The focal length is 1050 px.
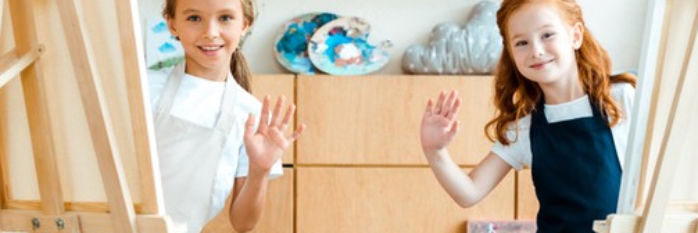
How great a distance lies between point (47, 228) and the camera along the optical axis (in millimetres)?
1481

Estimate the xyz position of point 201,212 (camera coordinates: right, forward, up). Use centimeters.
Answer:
(-24, 172, -16)

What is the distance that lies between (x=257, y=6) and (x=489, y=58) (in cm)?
76

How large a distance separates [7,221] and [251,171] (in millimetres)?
381

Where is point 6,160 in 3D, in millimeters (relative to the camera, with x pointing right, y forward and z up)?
(-487, 1500, -62)

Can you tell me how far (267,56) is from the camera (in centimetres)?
327

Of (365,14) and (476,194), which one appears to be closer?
(476,194)

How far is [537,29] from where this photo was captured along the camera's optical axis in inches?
64.0

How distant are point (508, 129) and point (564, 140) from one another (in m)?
0.11

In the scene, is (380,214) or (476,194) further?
(380,214)

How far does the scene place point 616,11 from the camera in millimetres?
3282

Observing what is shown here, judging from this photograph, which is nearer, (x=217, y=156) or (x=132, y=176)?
(x=132, y=176)

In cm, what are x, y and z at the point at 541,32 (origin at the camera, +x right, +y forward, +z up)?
(30, 163, 13)

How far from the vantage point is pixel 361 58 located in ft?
10.2

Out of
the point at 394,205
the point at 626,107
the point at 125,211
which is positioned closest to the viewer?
the point at 125,211

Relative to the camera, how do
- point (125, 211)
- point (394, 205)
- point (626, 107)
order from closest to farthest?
1. point (125, 211)
2. point (626, 107)
3. point (394, 205)

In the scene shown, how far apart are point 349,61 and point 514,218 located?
2.19 ft

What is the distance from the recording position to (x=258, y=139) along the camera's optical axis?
1.63 metres

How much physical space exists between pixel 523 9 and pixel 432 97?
1.32 metres

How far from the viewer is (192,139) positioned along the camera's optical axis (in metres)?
1.73

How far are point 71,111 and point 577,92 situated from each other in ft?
2.60

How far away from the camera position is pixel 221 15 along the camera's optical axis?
1.69 metres

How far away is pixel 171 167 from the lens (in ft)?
5.63
